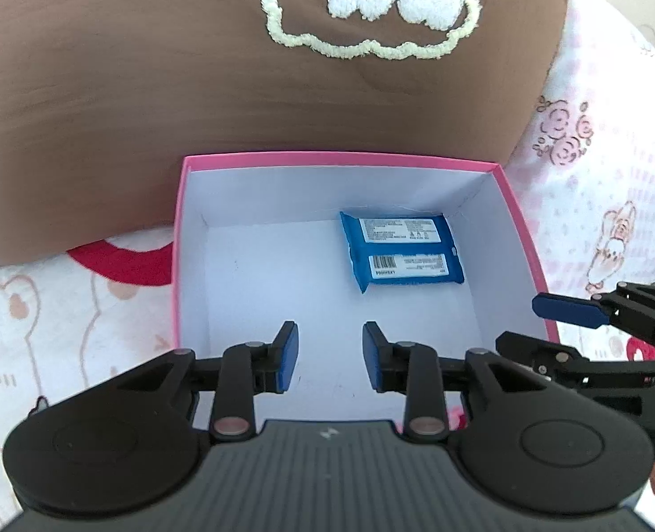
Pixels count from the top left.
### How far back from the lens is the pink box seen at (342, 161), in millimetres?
267 mm

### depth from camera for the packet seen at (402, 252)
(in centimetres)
33.0 cm

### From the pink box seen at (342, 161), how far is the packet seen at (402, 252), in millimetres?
116 mm

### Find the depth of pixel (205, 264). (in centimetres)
31.5 cm

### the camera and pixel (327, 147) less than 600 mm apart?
Yes

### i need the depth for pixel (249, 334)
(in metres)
0.301 m

